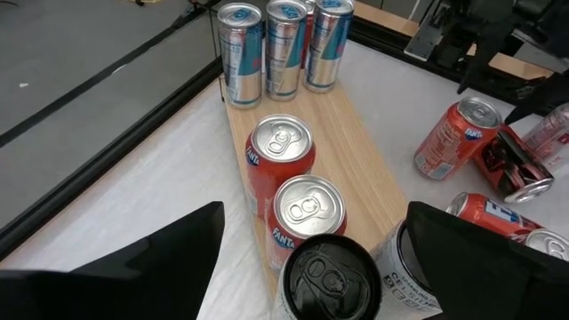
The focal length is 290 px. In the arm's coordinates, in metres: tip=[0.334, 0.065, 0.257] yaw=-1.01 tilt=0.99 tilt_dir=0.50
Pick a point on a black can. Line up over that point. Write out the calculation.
Black can: pixel (329, 271)
Going straight down, the gripper lands at: (294, 264)
Offset right in the image ≈ 0.019 m
Offset up in the image ≈ -0.003 m
Image right, in the arm's axes = (cos(yaw), sin(yaw)) = (cos(-1.01), sin(-1.01)) = (0.532, -0.847)
Image up, in the arm's axes = (-sin(yaw), cos(yaw)) = (0.847, 0.532)
Move = offset right * image right + offset up * image up = 0.019 * (0.532, -0.847) + (-0.003) * (0.847, 0.532) = (0.008, -0.018) m
Target = tip + move = (0.334, 0.065) + (0.008, -0.018) = (0.342, 0.047) m
Length of the move = sqrt(0.008^2 + (-0.018)^2) = 0.01970 m
Lined up before the move (within 0.02 m)? 0.01970 < 0.02, so yes
